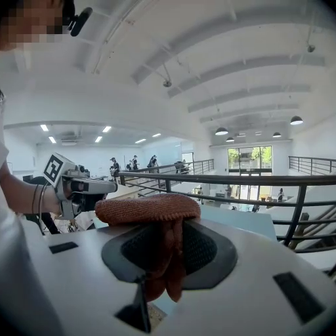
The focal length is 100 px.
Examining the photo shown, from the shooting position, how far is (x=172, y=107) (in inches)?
147.81

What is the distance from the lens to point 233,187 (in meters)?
6.342

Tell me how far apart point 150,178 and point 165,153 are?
4.937 meters

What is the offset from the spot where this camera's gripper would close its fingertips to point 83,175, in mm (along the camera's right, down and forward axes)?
(-241, -32, 133)

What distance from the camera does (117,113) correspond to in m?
2.196

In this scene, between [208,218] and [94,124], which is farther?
[94,124]

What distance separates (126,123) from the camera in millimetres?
2418

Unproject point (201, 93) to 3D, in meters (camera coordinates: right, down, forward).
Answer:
(1.319, -2.953, 3.268)

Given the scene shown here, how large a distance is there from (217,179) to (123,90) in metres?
3.141

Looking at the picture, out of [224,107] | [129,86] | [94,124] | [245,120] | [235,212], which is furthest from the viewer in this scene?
[245,120]

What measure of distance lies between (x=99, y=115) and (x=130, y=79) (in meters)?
1.513

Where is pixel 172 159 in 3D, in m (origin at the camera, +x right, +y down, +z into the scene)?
(0.303, -0.506, 6.090)

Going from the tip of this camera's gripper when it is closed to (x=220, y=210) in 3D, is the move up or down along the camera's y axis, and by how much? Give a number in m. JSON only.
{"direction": "down", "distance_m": 0.305}

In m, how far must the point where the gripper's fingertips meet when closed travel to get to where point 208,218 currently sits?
0.716

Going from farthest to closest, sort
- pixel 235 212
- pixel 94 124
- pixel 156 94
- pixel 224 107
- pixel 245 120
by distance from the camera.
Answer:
pixel 245 120 > pixel 224 107 > pixel 156 94 > pixel 94 124 > pixel 235 212

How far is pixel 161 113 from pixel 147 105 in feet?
2.053

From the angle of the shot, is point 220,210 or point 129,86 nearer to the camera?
point 220,210

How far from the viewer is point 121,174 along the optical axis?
219.6cm

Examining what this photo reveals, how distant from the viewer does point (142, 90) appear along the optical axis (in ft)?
8.769

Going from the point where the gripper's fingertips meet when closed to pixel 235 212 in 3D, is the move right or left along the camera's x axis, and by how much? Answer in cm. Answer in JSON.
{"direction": "right", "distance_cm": 53.6}

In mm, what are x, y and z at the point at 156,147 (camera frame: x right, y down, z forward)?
(-716, -1364, 6454)

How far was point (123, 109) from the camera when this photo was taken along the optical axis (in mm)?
2317

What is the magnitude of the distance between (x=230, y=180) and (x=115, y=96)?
304.1 centimetres

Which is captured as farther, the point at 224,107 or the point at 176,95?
the point at 224,107

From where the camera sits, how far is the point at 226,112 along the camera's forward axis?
434.5cm

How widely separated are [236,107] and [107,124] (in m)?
5.436

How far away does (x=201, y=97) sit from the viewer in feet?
11.768
